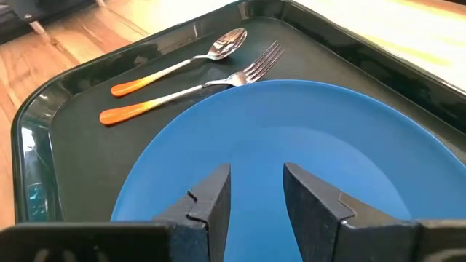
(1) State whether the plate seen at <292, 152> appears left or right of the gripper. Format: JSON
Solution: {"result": "right"}
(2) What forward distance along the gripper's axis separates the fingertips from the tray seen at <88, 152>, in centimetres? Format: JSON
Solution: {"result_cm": 10.9}
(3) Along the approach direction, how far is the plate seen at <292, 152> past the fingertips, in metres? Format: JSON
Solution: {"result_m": 0.088}
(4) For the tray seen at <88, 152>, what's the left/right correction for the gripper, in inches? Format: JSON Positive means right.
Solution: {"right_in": -6.1}
